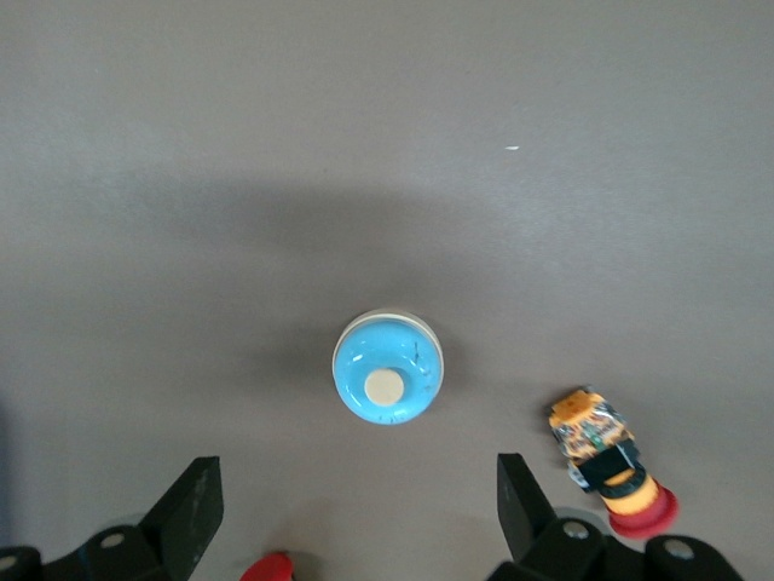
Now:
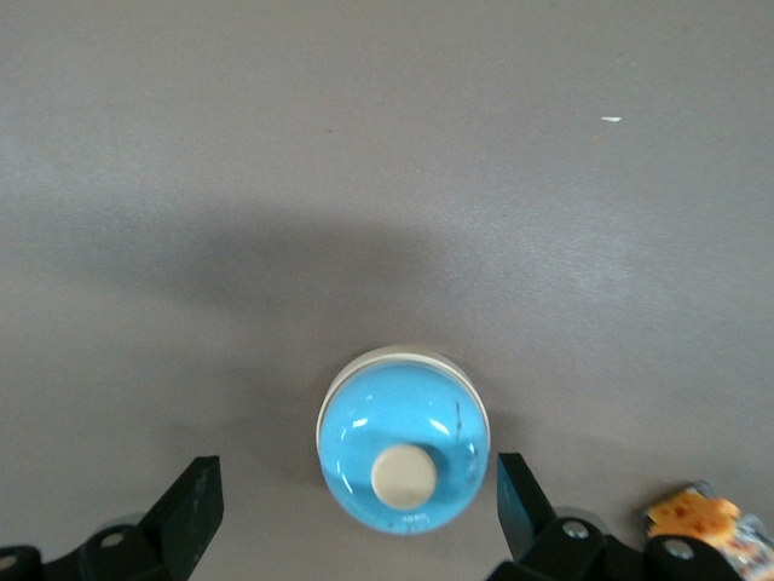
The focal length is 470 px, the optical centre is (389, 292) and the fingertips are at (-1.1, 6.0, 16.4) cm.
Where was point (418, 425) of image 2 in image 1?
[392, 356]
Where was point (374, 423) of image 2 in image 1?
[366, 357]
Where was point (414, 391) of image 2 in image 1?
[389, 337]
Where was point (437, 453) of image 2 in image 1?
[404, 373]
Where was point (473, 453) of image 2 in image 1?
[428, 372]
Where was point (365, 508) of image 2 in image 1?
[363, 407]
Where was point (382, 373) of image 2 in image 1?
[371, 327]
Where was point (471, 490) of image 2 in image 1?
[428, 396]
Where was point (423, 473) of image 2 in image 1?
[396, 384]
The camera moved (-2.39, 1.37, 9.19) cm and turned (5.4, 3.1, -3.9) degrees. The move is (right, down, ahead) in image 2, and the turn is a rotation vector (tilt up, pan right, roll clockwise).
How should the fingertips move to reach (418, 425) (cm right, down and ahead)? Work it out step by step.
Match in image 1: (392, 356)
Lens distortion: small
Corrected for the turn = (392, 356) rotated by (-5.4, -3.1, 3.9) degrees = (360, 401)
Disparity in x = 360 - 418 = -58 px
Pixels from centre = 360 - 389 = -29 px
Depth = (focal length * move right - pixels from centre * move ahead) / disparity = (470 * (-2.39) - (-29) * 9.19) / (-58) = (-1123.3 - (-266.51)) / (-58) = -856.79 / (-58) = 14.8 cm
Right of the camera = (x - centre x) * depth / focal length = (418 - 389) * 14.8 / 470 = 0.9 cm
Down from the camera = (y - centre y) * depth / focal length = (425 - 292) * 14.8 / 470 = 4.2 cm
Offset = (right, down, depth) - fingertips = (0.9, 4.2, 14.8) - (-1.1, 6.0, 16.4) = (2.0, -1.8, -1.6) cm
Between the fingers? no
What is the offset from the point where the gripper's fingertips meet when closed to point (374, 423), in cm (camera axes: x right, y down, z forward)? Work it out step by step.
Match in image 1: (366, 357)
Lens distortion: small
Corrected for the turn = (366, 357) rotated by (-5.4, -3.1, 3.9) degrees = (334, 401)
Disparity in x = 334 - 374 = -40 px
Pixels from centre = 334 - 389 = -55 px
Depth = (focal length * move right - pixels from centre * move ahead) / disparity = (470 * (-2.39) - (-55) * 9.19) / (-40) = (-1123.3 - (-505.45)) / (-40) = -617.85 / (-40) = 15.4 cm
Right of the camera = (x - centre x) * depth / focal length = (374 - 389) * 15.4 / 470 = -0.5 cm
Down from the camera = (y - centre y) * depth / focal length = (423 - 292) * 15.4 / 470 = 4.3 cm
Offset = (right, down, depth) - fingertips = (-0.5, 4.3, 15.4) - (-1.1, 6.0, 16.4) = (0.6, -1.7, -1.0) cm
Between the fingers? maybe
